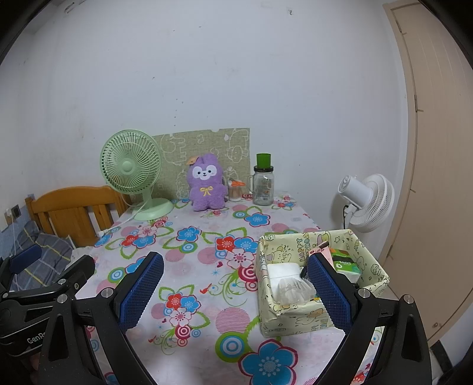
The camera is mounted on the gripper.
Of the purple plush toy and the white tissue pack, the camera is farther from the purple plush toy.
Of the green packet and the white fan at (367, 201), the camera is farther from the white fan.
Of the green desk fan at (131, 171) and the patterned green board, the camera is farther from the patterned green board.
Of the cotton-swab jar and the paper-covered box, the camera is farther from the cotton-swab jar.
